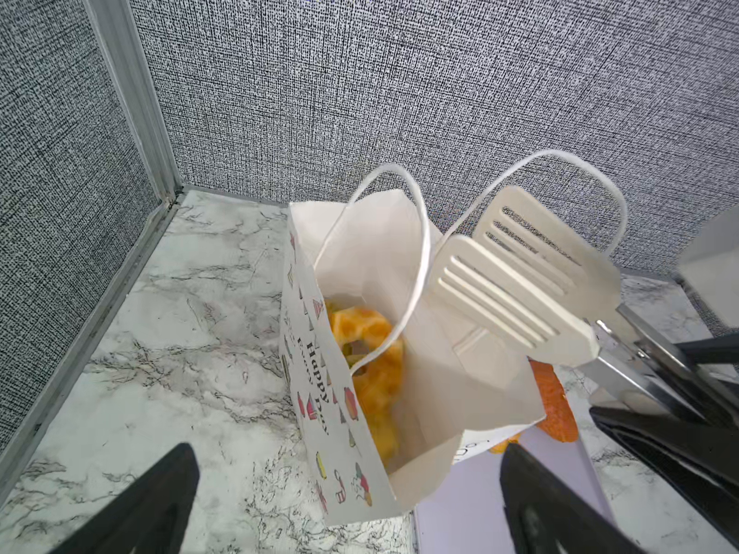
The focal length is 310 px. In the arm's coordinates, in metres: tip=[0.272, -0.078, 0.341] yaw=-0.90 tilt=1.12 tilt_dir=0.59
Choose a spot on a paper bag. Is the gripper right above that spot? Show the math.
Paper bag: pixel (376, 247)
Where the gripper would land: (294, 516)
Gap right in the picture: about 0.059 m
Gap up in the picture: about 0.210 m
Picture right, in the arm's axes = (cos(yaw), sin(yaw)) = (cos(-0.90), sin(-0.90)) = (0.622, -0.783)
Picture up, in the arm's axes = (-sin(yaw), cos(yaw)) = (0.783, 0.622)
Move = gap right * picture right + gap up * picture up = 0.059 * (0.622, -0.783) + 0.210 * (0.783, 0.622) = (0.201, 0.084) m
New position = tip + move = (0.272, -0.078) + (0.201, 0.084) = (0.473, 0.006) m
Length of the move = sqrt(0.201^2 + 0.084^2) = 0.218 m
Lined up (within 0.02 m)? 0.218 >= 0.02, so no
